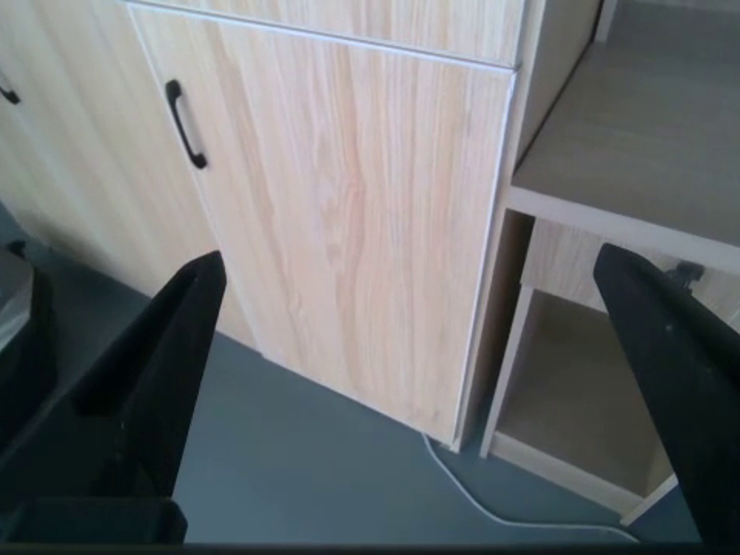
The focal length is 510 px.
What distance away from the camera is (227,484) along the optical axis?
98.9 cm

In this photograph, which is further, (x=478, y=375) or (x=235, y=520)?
(x=235, y=520)

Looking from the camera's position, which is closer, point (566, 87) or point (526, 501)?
point (566, 87)

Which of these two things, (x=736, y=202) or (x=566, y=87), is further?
(x=566, y=87)

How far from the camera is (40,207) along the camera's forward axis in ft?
3.557

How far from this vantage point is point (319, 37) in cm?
46.0

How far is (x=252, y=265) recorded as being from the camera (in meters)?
0.799

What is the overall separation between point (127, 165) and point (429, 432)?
68.8cm

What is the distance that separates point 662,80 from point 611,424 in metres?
0.586

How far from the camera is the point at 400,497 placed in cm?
95.3

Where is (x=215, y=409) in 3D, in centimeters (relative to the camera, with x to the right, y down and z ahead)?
(-33.7, 28.9, 108.9)

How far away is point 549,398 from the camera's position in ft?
3.058

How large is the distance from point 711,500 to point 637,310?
0.041 meters

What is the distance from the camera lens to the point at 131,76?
61.5 cm

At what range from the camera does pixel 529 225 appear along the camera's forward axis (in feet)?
1.915

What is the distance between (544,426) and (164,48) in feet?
2.713

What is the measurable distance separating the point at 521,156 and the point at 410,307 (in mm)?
261

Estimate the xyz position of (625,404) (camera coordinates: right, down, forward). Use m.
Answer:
(0.462, 0.231, 0.913)

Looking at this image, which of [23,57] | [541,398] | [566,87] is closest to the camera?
[566,87]

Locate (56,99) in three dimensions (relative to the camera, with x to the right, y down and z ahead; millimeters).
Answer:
(-466, -265, 741)

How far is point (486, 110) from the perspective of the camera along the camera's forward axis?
43.8 centimetres

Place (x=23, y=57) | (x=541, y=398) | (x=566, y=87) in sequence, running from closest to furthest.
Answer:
(x=566, y=87), (x=23, y=57), (x=541, y=398)

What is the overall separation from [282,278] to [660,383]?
27.80 inches
